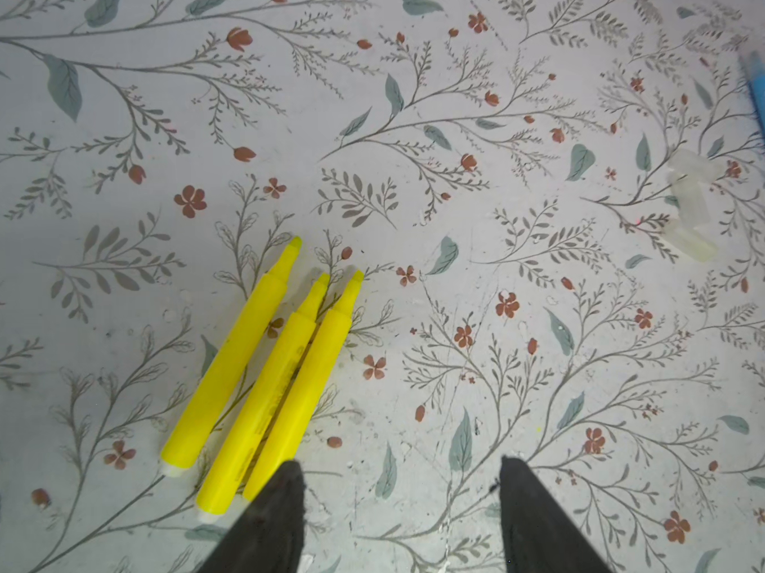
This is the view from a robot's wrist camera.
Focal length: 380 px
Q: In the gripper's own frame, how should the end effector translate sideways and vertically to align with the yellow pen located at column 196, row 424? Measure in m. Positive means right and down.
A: -0.099, 0.052
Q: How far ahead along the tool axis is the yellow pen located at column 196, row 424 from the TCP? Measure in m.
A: 0.062
